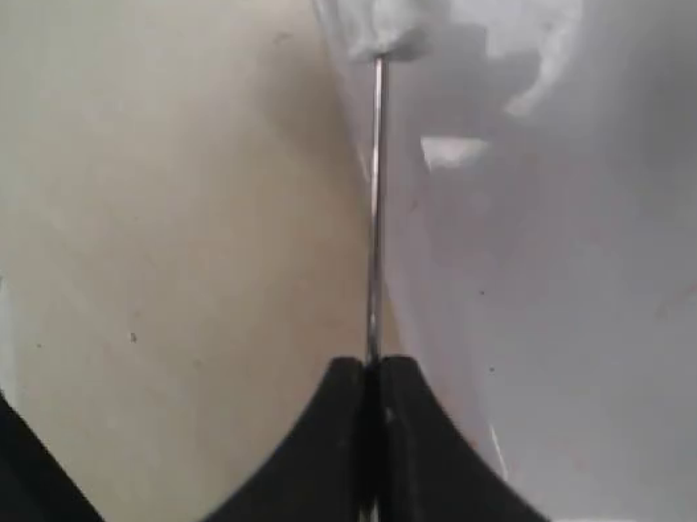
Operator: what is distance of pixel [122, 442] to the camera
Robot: ~12.0 in
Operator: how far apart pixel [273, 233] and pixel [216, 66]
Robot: ~2.7 in
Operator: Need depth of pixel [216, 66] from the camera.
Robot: ~9.8 in
